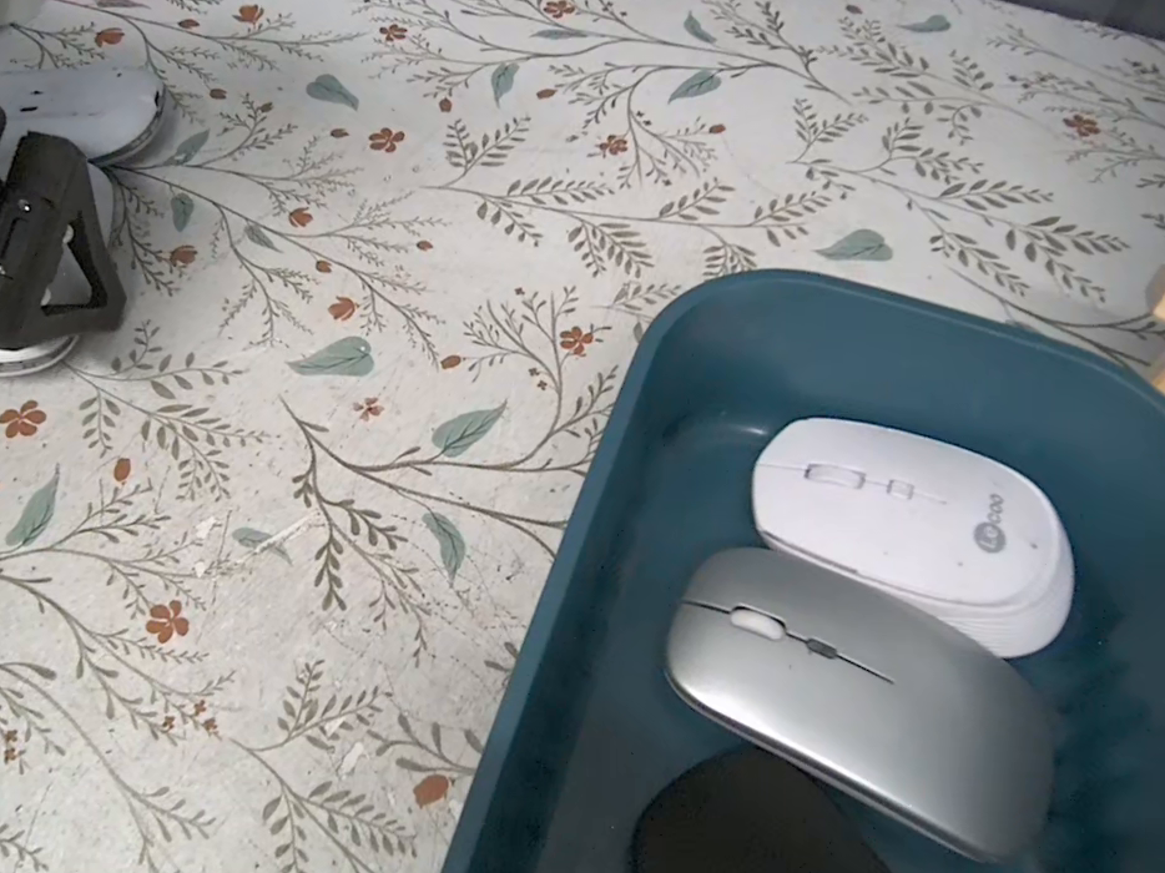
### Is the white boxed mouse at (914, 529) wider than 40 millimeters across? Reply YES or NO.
YES.

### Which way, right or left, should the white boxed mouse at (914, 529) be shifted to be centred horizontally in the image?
left

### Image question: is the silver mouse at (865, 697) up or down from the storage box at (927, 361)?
down

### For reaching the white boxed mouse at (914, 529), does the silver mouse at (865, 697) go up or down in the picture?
up

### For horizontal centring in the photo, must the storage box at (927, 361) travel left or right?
left

